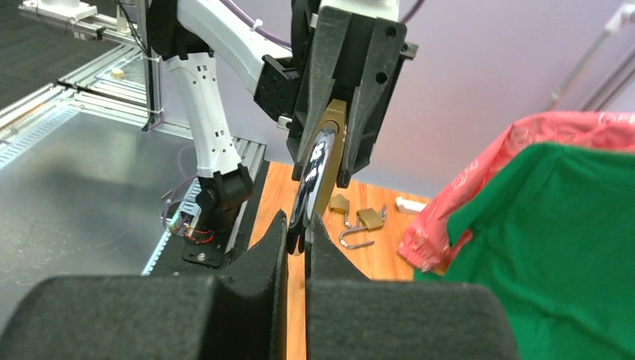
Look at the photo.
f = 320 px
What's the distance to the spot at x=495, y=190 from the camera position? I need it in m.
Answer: 0.503
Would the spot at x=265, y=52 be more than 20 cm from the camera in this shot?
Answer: Yes
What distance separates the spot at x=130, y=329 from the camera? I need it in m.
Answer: 0.031
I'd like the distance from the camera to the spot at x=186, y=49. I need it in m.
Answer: 0.466
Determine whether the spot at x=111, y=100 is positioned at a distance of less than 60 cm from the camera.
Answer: No
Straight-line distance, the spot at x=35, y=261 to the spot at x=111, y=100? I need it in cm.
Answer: 50.7
